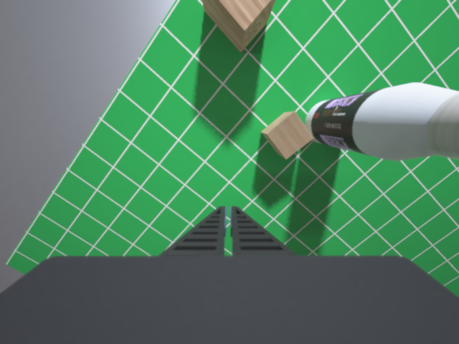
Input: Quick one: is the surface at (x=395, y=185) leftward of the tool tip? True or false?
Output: False.
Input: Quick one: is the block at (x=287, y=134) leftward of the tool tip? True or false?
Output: False.
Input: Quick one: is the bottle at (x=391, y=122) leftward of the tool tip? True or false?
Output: False.
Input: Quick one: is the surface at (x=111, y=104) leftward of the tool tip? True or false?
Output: True.
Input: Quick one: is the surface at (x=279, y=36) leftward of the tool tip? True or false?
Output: False.
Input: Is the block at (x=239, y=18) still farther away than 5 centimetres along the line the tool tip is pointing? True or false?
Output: False.
